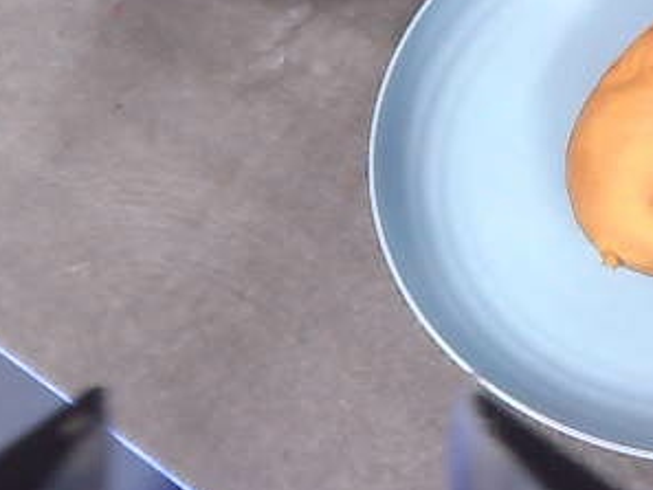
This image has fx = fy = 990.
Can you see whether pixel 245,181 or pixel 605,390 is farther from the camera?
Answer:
pixel 245,181
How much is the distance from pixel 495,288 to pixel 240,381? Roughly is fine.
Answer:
approximately 10 centimeters
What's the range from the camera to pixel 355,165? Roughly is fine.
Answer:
approximately 37 centimeters
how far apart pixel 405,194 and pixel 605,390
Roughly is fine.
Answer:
approximately 9 centimeters
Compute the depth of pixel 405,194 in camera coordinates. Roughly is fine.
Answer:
approximately 34 centimeters
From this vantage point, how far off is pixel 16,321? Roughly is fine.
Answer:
approximately 39 centimeters
